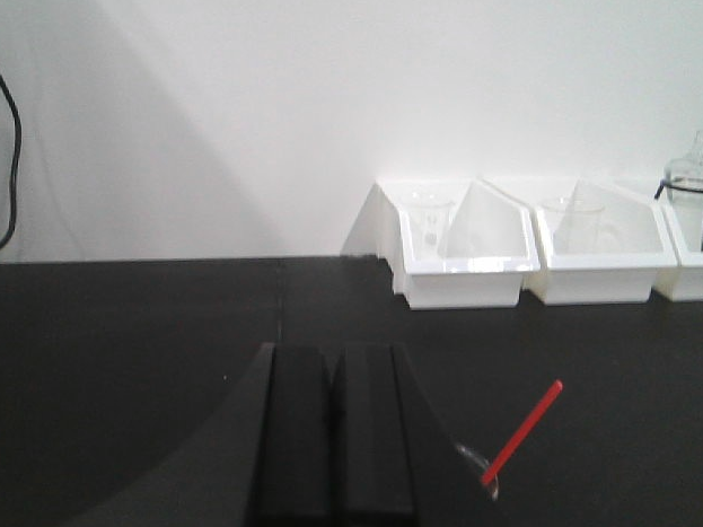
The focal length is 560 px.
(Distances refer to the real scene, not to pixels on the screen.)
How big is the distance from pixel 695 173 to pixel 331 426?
2.428 feet

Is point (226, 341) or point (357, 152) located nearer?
point (226, 341)

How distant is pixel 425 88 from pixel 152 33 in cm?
36.7

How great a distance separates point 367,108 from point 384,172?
9.2 cm

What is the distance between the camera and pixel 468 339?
578 mm

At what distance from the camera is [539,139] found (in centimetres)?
80.8

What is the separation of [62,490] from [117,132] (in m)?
0.504

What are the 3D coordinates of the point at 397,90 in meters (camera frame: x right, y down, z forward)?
(0.064, -0.238, 0.761)

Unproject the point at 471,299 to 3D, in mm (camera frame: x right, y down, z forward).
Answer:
(137, 41, 645)

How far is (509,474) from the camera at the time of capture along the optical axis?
393 mm

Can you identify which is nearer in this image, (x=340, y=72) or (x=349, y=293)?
(x=349, y=293)

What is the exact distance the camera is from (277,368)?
106mm

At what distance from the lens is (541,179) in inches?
32.44

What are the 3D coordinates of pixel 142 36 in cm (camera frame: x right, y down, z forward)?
(-26.8, -29.2, 70.2)

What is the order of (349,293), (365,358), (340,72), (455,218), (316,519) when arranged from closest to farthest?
(316,519), (365,358), (349,293), (340,72), (455,218)

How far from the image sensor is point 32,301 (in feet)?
2.123

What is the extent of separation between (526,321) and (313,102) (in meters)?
0.396

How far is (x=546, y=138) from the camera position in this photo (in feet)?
2.654

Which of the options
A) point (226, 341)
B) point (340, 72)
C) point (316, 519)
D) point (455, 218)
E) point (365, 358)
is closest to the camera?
point (316, 519)

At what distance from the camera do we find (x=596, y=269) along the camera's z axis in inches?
24.76

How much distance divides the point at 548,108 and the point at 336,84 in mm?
304

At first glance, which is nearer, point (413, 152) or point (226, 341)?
point (226, 341)

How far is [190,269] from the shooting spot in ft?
2.481
